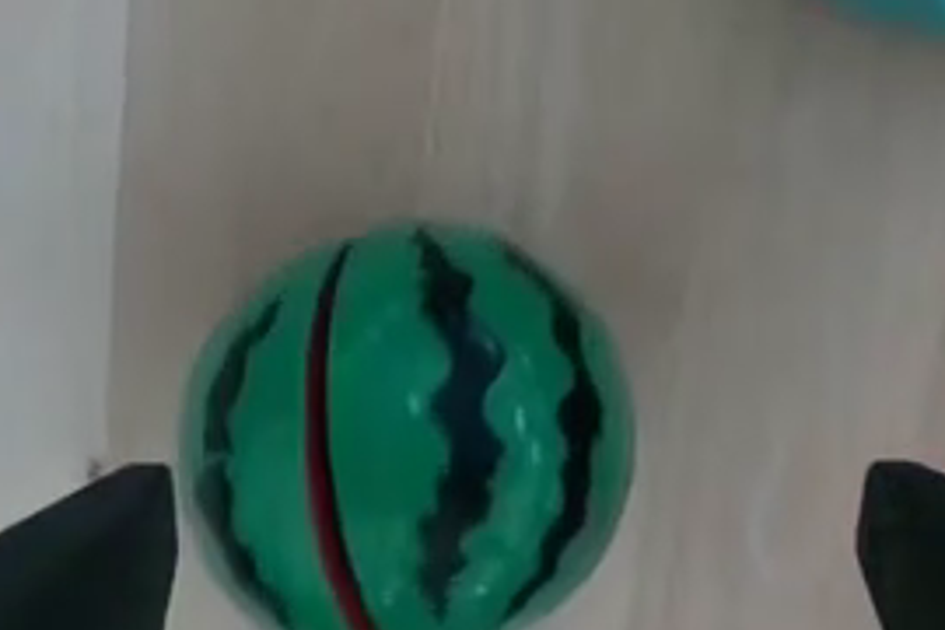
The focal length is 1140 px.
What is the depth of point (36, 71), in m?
0.18
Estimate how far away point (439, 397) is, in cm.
13.3
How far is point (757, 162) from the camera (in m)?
0.19
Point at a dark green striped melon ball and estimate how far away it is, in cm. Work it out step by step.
Pixel: (404, 400)
Endpoints: (247, 608), (566, 288)
Size in pixels = sqrt((566 - 247)^2 + (608 - 288)^2) = 452 px
True size: about 5.7 cm
Depth = focal length * true size / size in pixels = 1140 * 5.7 / 452 = 14.4 cm
